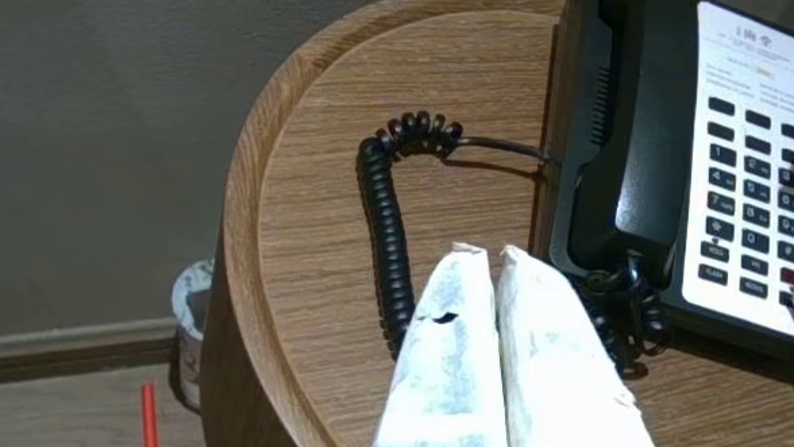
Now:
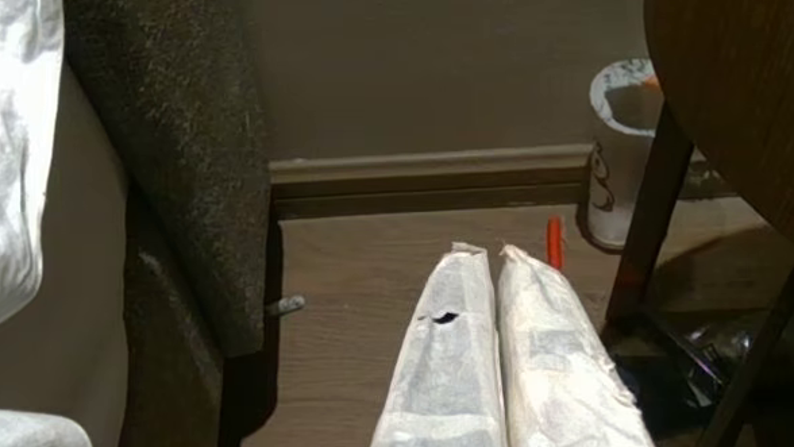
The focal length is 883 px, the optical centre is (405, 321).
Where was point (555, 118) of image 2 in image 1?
[143, 297]
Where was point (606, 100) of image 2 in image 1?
[187, 306]
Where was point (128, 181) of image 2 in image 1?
out of view
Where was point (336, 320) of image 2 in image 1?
out of view
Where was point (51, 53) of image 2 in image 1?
out of view
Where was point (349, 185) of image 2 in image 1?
out of view
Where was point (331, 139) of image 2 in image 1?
out of view
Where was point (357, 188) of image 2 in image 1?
out of view
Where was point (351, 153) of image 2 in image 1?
out of view
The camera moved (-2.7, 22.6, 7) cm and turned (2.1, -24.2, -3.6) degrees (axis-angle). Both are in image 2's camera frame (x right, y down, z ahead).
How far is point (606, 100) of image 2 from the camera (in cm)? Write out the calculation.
Same point in image 1: (187, 306)
Lens distortion: small
Without the rotation = (187, 306) rotated by (-2.1, 24.2, 3.6) degrees = (566, 337)
Shift in y = 337 - 100 = 237 px
Pixels from centre = 337 - 321 = 16 px
Depth = (focal length * move down - pixels from centre * move ahead) / shift = (883 * 22.6 - 16 * 7) / 237 = (19955.8 - 112) / 237 = 19843.8 / 237 = 83.7 cm
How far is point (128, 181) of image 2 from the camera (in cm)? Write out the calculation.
Same point in image 1: out of view, so can't triangulate
Depth ≈ 57.3 cm
